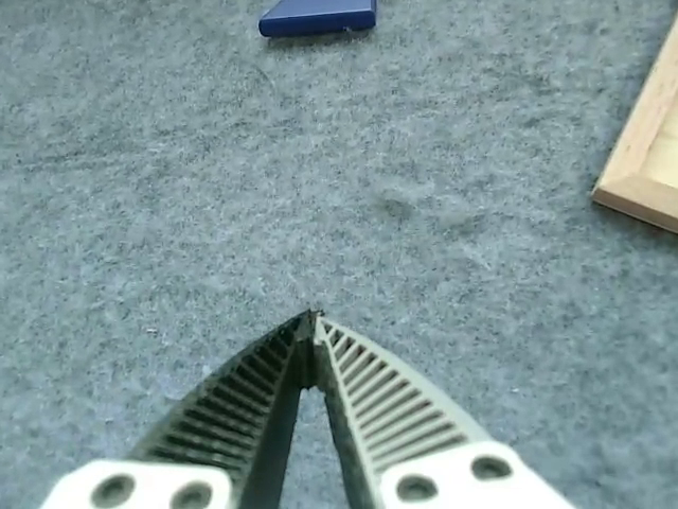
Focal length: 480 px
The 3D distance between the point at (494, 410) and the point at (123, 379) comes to 125 mm.
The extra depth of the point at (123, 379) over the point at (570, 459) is 33 mm.
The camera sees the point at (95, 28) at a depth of 226 mm.
